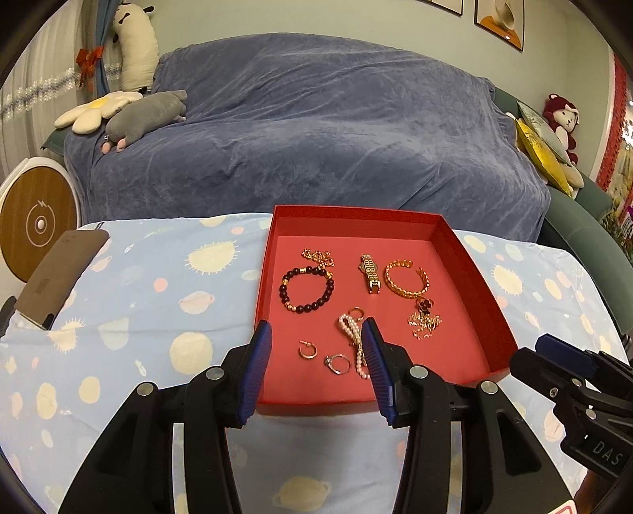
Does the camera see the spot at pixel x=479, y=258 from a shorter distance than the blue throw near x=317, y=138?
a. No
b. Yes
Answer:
b.
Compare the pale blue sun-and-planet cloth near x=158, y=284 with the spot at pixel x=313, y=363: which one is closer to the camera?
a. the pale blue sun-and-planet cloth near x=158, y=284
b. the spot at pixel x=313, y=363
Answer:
b.
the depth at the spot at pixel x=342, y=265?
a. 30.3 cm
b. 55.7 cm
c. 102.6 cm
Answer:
a.
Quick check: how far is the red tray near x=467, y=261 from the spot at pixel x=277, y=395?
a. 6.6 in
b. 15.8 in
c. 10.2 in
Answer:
c.
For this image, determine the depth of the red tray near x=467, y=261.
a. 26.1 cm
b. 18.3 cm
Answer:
a.
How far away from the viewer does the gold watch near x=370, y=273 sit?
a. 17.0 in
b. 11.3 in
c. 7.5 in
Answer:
b.
